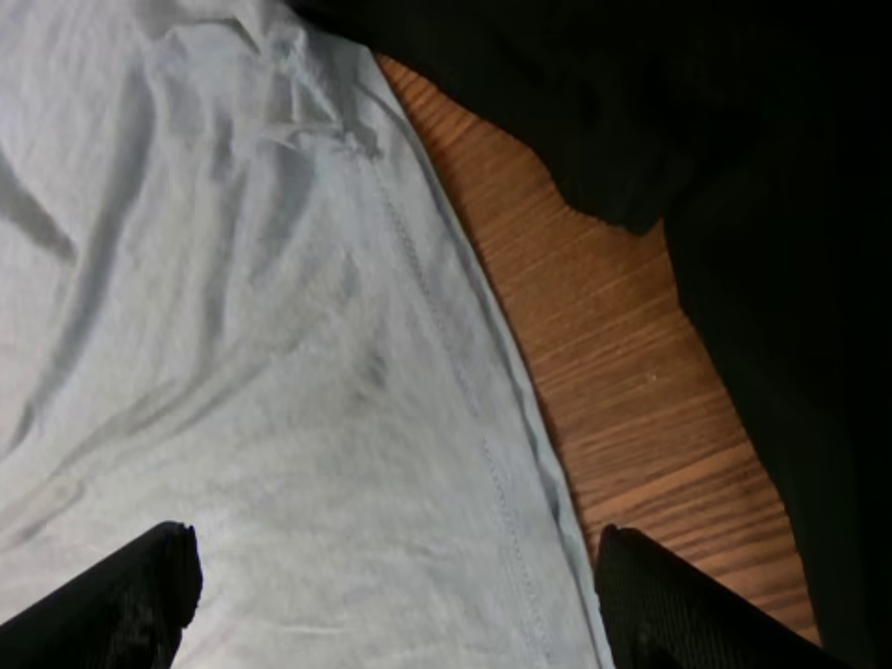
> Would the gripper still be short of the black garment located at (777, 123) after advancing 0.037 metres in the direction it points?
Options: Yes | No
Yes
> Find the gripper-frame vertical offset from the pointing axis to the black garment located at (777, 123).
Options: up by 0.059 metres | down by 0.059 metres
up by 0.059 metres
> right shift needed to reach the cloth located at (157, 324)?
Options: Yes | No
No
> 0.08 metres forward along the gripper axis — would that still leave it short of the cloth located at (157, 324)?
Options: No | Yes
Yes
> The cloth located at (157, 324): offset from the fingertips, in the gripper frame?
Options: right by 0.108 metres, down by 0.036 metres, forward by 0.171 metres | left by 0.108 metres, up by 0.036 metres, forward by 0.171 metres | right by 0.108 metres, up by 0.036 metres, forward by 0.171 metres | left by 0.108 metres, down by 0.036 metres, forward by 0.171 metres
left by 0.108 metres, down by 0.036 metres, forward by 0.171 metres
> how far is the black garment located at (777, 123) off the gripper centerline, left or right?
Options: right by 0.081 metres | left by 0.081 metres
right by 0.081 metres
